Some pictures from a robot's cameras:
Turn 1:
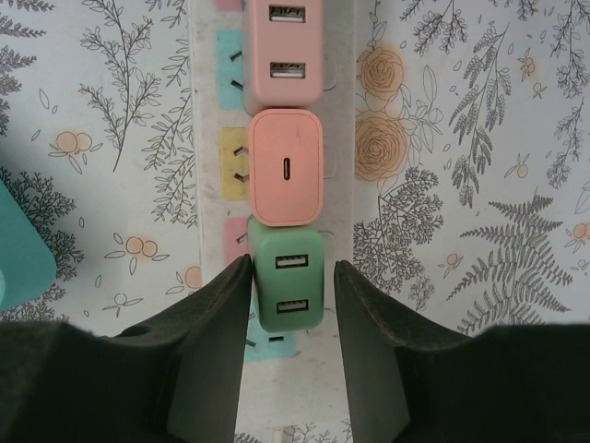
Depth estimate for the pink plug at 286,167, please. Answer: 0.133 metres.
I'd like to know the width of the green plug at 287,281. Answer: 0.026 metres.
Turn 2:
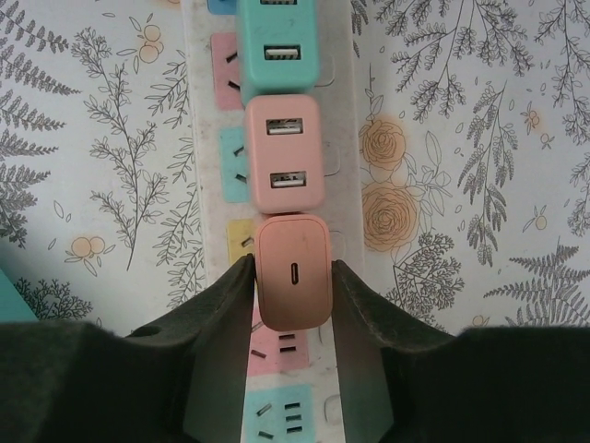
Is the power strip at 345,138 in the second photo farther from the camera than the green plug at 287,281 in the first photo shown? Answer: Yes.
